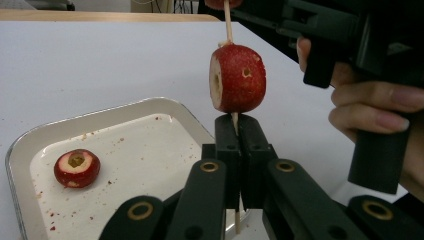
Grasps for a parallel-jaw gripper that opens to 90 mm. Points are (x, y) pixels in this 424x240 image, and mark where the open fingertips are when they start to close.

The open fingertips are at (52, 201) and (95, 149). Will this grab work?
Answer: Yes

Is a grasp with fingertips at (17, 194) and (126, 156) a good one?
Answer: No

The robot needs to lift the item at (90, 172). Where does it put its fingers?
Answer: [[36, 185], [115, 162]]

